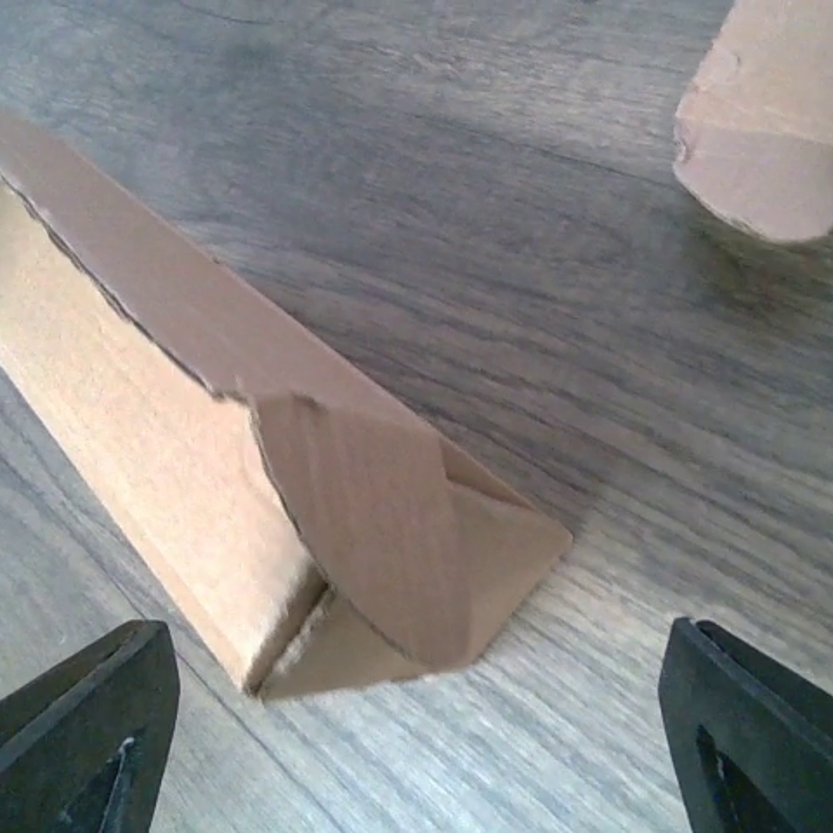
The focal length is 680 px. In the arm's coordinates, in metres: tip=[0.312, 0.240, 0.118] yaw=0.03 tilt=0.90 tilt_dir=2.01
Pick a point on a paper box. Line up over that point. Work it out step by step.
Paper box: at (335, 547)
Going straight down, the gripper lands at: (419, 660)
Offset right in the image ≈ -0.003 m
Offset up in the image ≈ 0.013 m
Image right, in the arm's axes = (cos(yaw), sin(yaw)) = (cos(0.03), sin(0.03)) = (1.000, 0.030)
Image up, in the arm's axes = (-sin(yaw), cos(yaw)) = (-0.030, 1.000)
Move = offset right × image right + offset up × image up = -0.003 × (1.000, 0.030) + 0.013 × (-0.030, 1.000) = (-0.003, 0.013) m
New position = tip + move = (0.312, 0.240) + (-0.003, 0.013) = (0.309, 0.253) m
Distance to move = √((-0.003)² + 0.013²) = 0.013 m
Lined up to begin with (within 0.02 m)? 0.013 < 0.02, so yes
